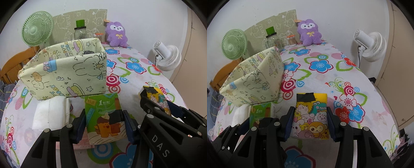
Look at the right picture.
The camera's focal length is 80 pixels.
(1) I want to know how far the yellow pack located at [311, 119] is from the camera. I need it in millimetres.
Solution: The camera is 97 mm from the yellow pack located at [311, 119].
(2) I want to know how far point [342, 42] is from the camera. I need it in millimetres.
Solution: The camera is 573 mm from point [342, 42].
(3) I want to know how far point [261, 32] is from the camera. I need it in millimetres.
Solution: The camera is 403 mm from point [261, 32].
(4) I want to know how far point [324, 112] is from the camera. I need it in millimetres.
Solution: The camera is 101 mm from point [324, 112].
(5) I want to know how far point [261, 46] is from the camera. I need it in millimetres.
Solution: The camera is 485 mm from point [261, 46].
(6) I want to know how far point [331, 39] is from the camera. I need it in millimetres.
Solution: The camera is 543 mm from point [331, 39].
